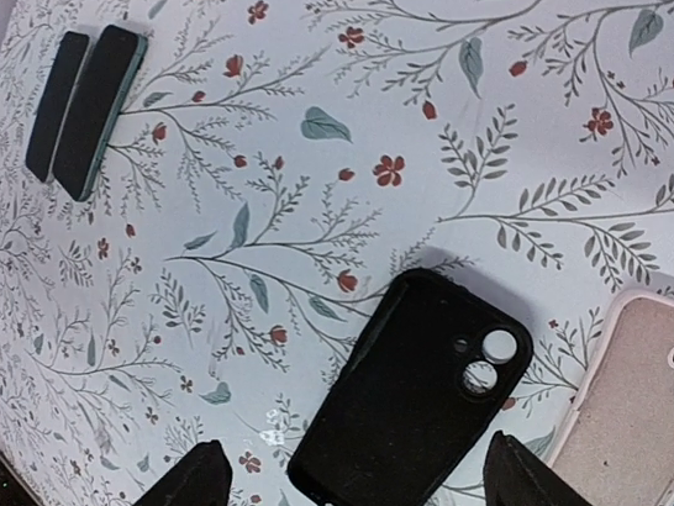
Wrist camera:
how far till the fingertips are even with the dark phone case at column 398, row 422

Still 3 inches.

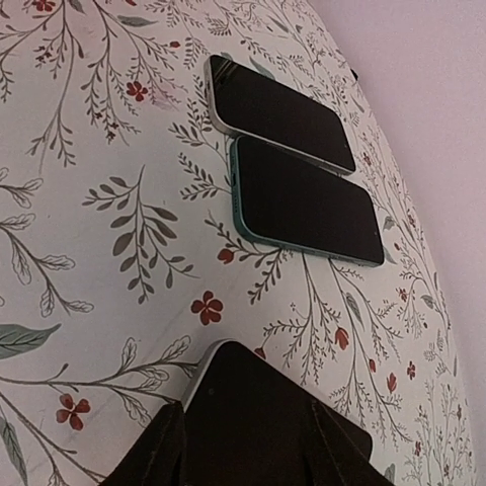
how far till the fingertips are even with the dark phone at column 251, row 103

Still 7 inches.

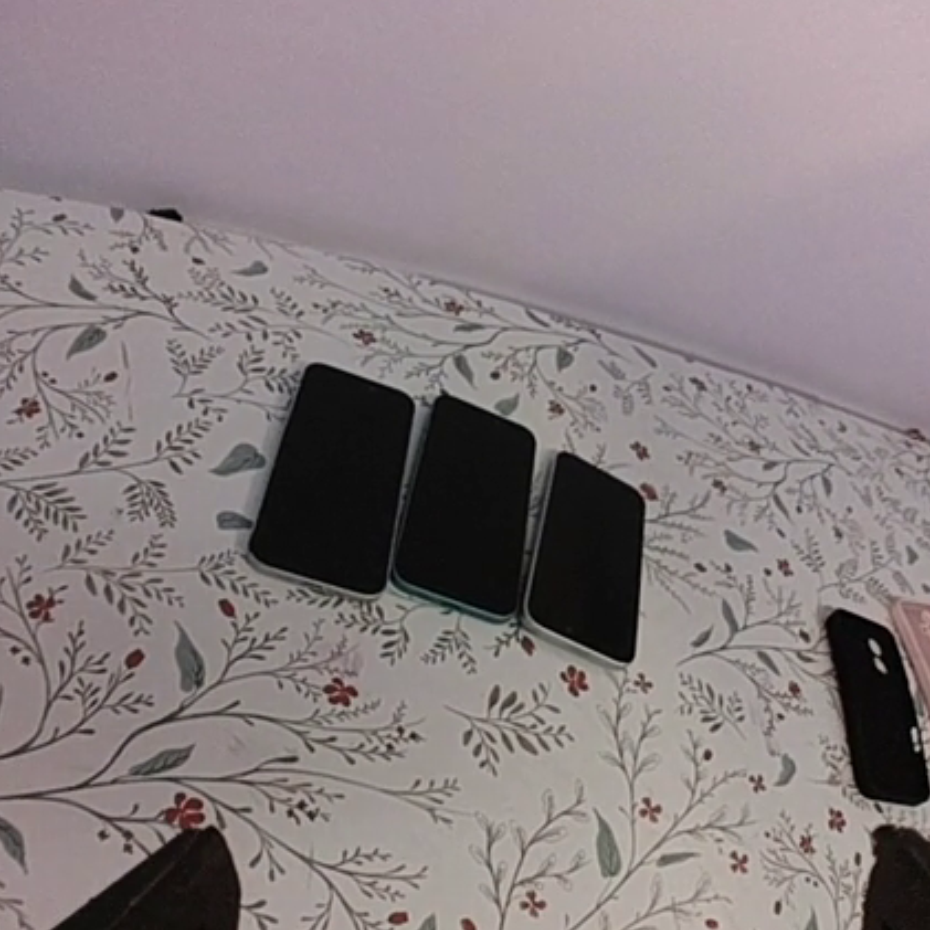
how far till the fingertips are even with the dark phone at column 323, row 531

Still 10 inches.

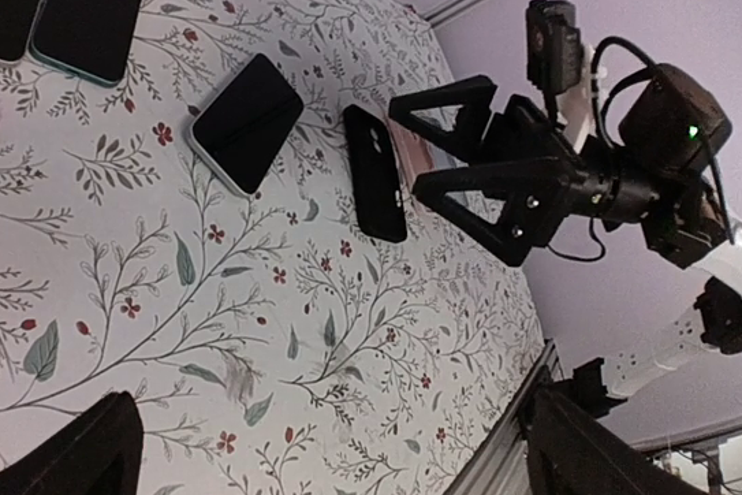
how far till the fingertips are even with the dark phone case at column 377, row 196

Still 15 inches.

